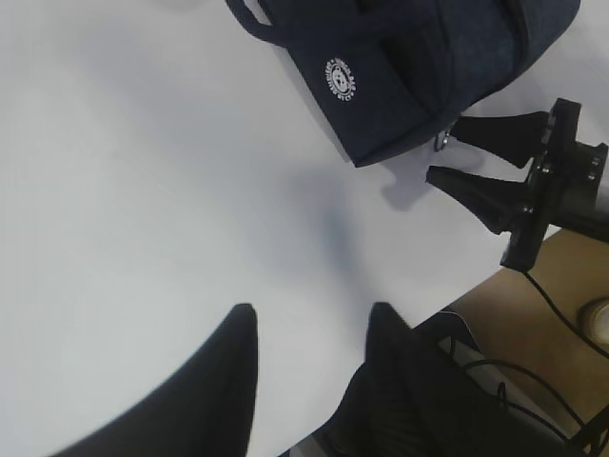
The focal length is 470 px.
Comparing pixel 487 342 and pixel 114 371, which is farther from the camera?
pixel 487 342

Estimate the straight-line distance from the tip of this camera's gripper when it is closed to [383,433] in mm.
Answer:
31

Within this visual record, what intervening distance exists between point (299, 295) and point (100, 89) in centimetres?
24.7

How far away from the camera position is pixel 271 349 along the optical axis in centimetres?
41.2

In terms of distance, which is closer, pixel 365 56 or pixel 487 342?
pixel 365 56

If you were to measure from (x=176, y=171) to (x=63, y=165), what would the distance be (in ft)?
0.295

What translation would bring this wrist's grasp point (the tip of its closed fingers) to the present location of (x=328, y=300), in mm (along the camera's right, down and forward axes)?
(19, 44, 307)

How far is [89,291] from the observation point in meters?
0.386

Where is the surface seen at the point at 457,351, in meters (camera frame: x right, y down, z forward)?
(0.339, 0.308, 1.047)

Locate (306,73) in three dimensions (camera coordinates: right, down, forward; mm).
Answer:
(2, -118, 399)

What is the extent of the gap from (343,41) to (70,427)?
36.6cm

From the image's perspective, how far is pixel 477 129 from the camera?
0.383 metres

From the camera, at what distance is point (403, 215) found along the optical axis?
450mm

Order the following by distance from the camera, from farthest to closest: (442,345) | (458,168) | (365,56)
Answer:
(442,345), (458,168), (365,56)

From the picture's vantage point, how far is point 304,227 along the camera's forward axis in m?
0.429

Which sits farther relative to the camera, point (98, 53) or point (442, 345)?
point (442, 345)

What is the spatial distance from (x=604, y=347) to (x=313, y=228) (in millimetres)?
1383

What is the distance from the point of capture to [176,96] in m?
0.415

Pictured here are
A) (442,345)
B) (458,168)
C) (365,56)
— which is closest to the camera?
(365,56)

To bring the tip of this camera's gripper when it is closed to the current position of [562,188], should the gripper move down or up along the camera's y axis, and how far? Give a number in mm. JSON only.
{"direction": "up", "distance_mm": 51}

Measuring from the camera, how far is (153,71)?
0.413 metres

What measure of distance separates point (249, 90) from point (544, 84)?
30.9 cm

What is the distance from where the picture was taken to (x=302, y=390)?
415 millimetres

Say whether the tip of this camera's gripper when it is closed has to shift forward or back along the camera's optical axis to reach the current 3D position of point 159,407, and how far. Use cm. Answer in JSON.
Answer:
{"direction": "back", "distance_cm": 4.6}

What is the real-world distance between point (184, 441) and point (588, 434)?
71.3 centimetres

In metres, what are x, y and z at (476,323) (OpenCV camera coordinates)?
(0.488, 0.313, 1.338)

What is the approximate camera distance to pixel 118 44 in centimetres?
40.8
